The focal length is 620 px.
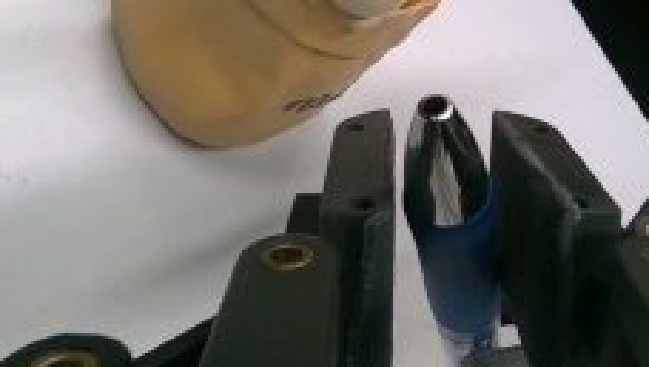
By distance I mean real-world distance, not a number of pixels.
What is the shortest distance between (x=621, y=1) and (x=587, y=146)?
319mm

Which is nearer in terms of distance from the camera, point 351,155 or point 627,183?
point 351,155

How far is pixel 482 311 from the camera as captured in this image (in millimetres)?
109

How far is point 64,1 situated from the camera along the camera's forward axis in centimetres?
19.9

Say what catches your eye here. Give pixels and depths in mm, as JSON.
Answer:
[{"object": "tan pen holder", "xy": [237, 18], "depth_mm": 165}]

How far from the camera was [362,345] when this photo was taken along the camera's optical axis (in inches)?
3.22

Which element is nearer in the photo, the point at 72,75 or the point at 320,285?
the point at 320,285

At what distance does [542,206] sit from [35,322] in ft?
0.424

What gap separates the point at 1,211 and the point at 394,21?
113 millimetres

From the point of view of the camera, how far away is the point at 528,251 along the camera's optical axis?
3.46 inches

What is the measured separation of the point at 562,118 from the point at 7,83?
30.3cm

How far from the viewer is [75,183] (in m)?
0.179

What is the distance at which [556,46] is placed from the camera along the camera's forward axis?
0.408 meters

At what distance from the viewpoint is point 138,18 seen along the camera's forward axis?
0.608 feet

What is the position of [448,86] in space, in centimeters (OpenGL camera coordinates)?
(6.4, 5.0, -30.9)

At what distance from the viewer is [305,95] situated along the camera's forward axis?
18.8cm

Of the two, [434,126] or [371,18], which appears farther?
[371,18]

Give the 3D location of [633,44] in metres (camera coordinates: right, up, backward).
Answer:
(0.325, 0.147, -0.609)
